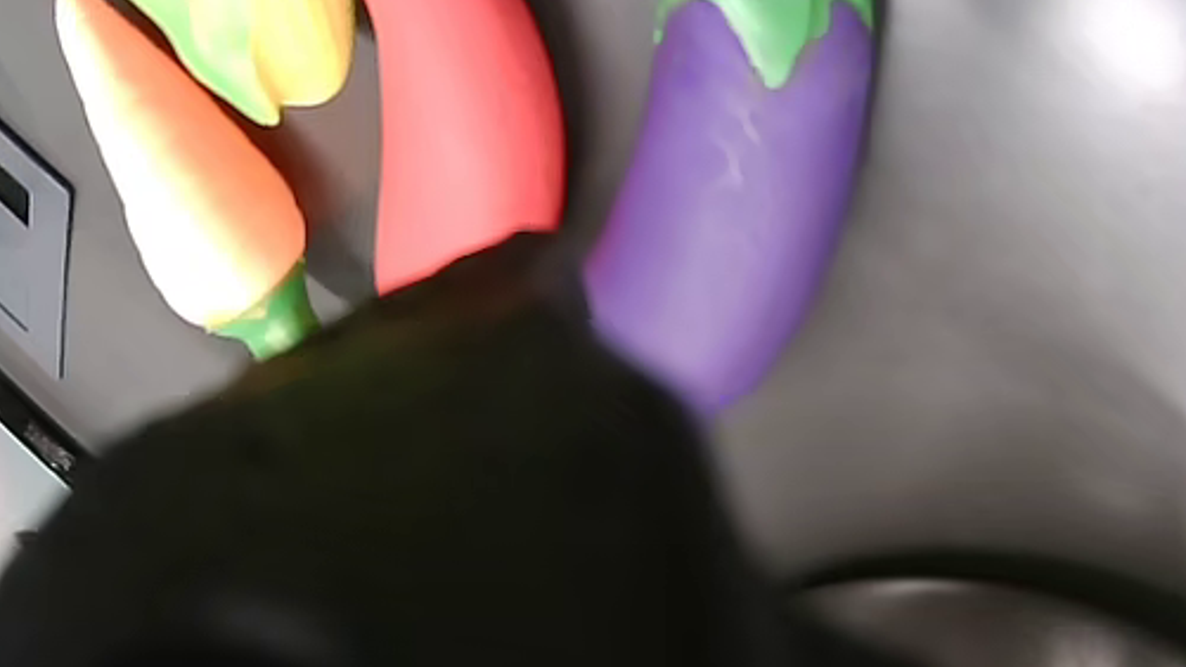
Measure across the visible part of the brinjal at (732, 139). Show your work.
Actual size: about 3.9 cm
Endpoints: (644, 115), (856, 174)
Size in pixels = sqrt((856 - 644)^2 + (174 - 115)^2) = 220 px
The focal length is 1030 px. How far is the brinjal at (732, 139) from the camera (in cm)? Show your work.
Distance from the camera = focal length * actual size / size in pixels = 1030 * 3.9 / 220 = 18.3 cm
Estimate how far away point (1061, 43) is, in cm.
16.2
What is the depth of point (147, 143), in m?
0.224
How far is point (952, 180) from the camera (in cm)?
19.2
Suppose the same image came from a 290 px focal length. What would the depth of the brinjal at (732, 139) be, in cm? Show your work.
Distance from the camera = focal length * actual size / size in pixels = 290 * 3.9 / 220 = 5.1 cm
